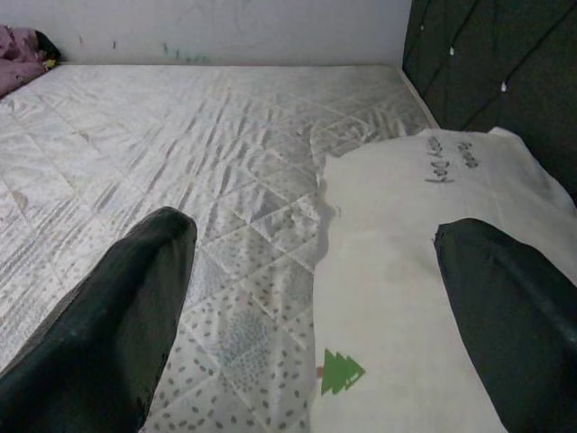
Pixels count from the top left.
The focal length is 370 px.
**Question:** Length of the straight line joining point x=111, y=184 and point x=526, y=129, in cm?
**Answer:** 75.9 centimetres

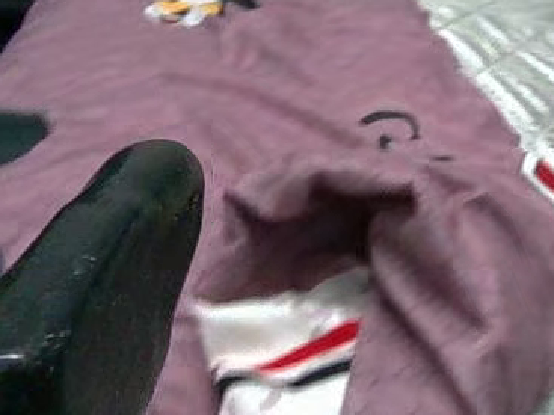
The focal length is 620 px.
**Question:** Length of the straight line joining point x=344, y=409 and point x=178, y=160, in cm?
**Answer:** 12.9 centimetres

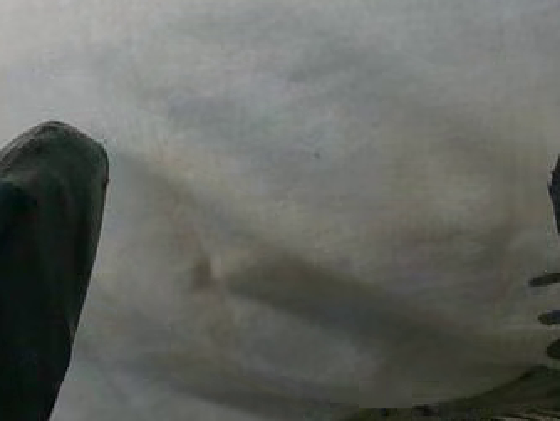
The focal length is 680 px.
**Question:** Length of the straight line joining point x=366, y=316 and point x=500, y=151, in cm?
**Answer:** 4.3 centimetres

